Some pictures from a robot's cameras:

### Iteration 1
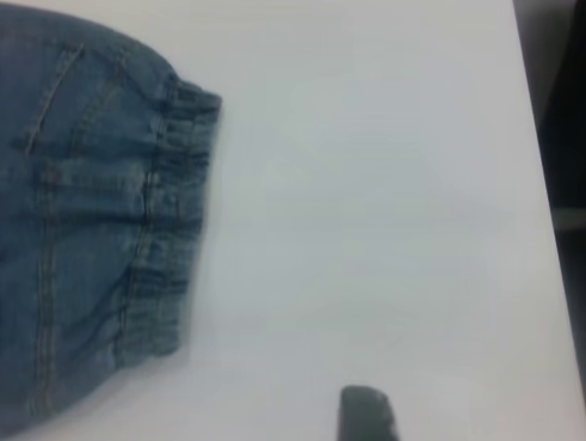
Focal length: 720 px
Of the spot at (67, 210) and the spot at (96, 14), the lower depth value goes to the spot at (67, 210).
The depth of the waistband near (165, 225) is 52.3 cm.
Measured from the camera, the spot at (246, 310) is 50.2 cm away.

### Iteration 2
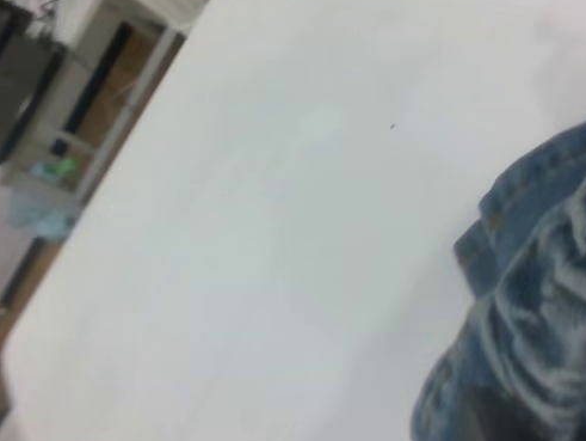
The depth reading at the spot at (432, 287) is 41.3 cm.
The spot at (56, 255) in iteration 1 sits 50.1 cm from the camera.
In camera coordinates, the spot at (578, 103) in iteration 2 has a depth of 39.4 cm.
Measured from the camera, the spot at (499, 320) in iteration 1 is 50.5 cm away.
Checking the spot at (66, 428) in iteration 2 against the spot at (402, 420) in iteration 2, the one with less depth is the spot at (402, 420) in iteration 2.
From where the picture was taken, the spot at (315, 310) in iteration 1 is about 50.4 cm away.
